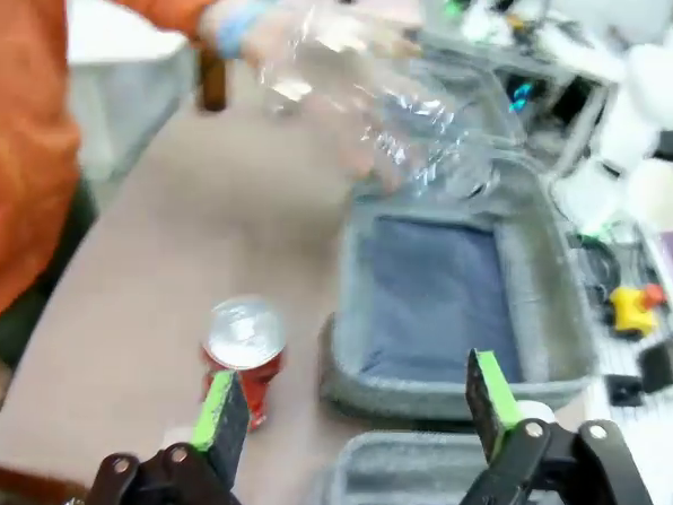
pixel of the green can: not in this picture
closer to camera (the red can vs the surface at 46,45): red can
